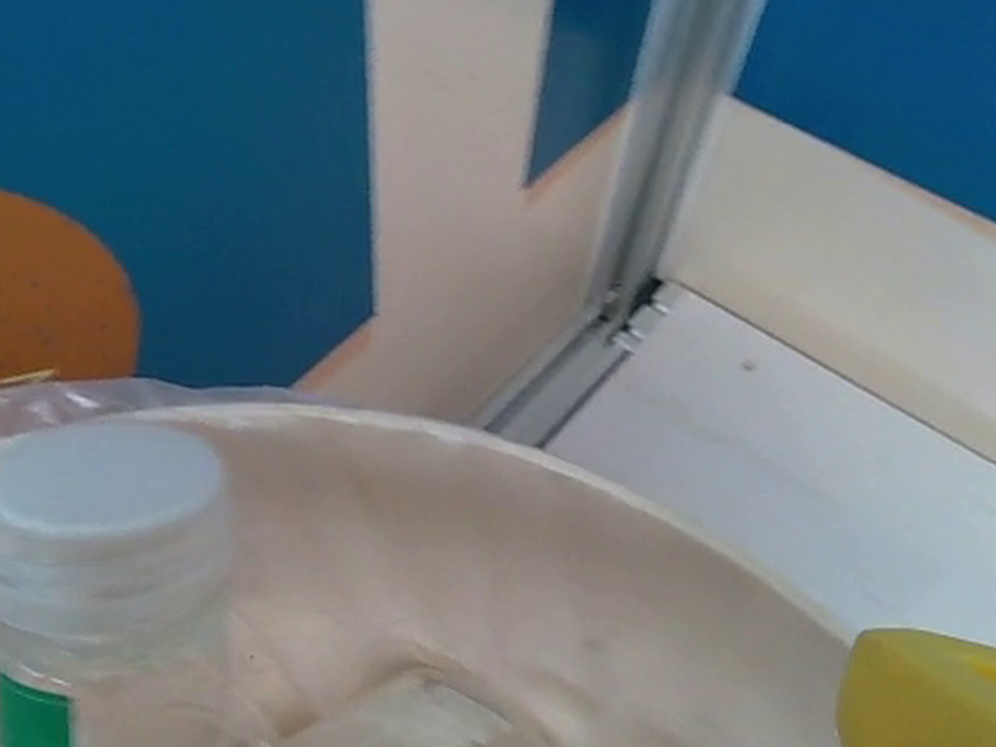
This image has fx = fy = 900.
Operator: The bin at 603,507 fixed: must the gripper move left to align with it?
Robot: No.
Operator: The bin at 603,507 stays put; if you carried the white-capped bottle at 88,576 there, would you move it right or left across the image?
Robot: Right.
